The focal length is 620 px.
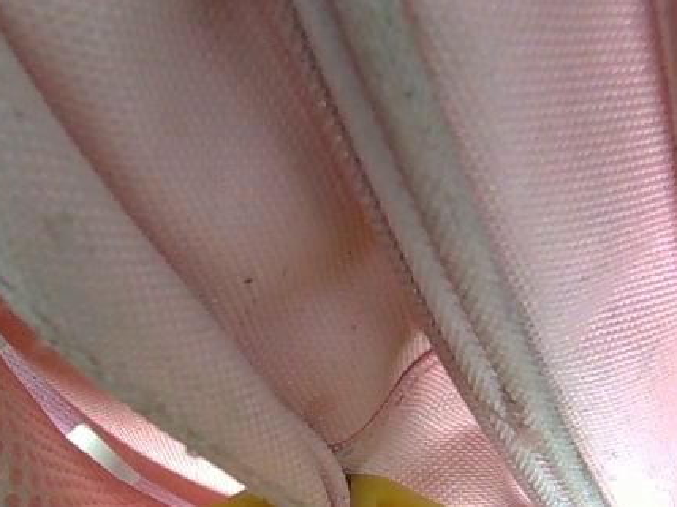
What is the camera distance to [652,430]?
0.094 metres

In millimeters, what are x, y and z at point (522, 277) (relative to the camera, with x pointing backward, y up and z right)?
(-72, -3, 21)

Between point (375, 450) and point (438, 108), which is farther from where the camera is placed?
point (375, 450)

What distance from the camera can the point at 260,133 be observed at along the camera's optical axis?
0.072 m

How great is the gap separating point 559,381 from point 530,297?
0.048ft

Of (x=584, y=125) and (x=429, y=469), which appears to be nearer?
(x=584, y=125)

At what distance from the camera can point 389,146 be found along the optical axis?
0.206ft

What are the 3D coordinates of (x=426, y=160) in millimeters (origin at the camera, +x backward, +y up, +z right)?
(-63, 9, 9)

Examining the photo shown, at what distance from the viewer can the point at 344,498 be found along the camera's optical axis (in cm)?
7.7

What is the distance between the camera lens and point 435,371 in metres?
0.090

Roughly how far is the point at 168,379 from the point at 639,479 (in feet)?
0.252

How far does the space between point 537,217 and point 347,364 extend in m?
0.031

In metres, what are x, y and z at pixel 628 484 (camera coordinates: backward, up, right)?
(-0.096, -0.036, 0.045)

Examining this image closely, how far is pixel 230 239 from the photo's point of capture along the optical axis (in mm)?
73

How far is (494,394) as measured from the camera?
78 millimetres

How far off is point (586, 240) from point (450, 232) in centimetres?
2.1

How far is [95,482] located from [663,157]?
8.9 cm

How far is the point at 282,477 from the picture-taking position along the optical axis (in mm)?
70

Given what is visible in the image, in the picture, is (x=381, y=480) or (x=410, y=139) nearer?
(x=410, y=139)

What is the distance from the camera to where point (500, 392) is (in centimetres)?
7.8

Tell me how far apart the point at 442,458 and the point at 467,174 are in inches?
1.97
